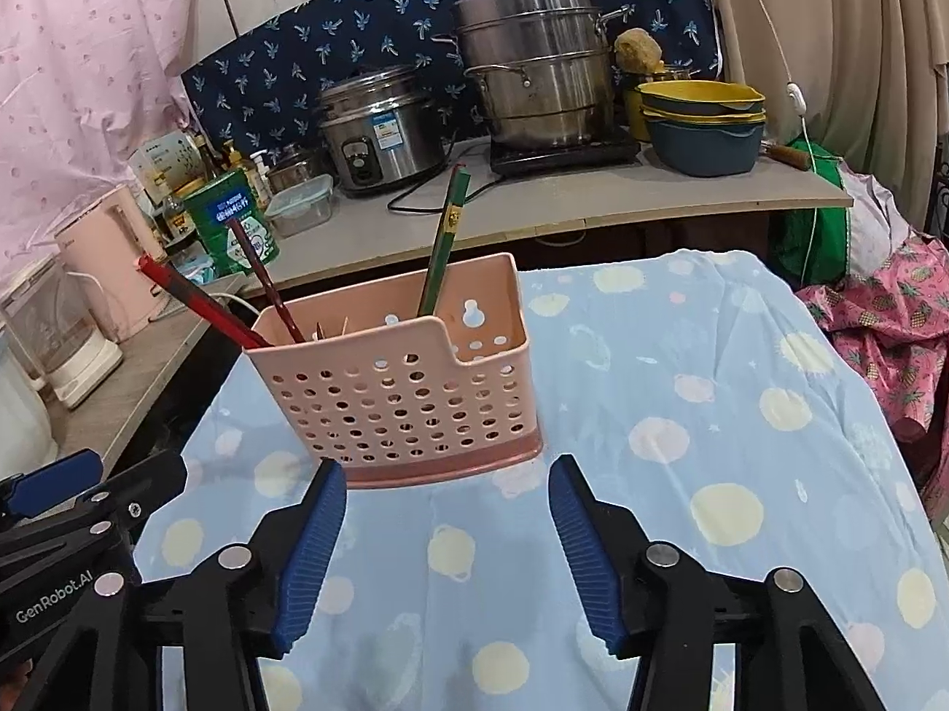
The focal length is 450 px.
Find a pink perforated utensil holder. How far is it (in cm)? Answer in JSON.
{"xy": [409, 401], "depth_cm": 29.6}
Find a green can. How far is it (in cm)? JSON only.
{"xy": [219, 200], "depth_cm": 67.5}
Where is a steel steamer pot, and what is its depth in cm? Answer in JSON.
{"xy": [531, 38], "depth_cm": 60.3}
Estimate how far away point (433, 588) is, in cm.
27.1
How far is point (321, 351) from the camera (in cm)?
26.8
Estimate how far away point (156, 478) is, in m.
0.136
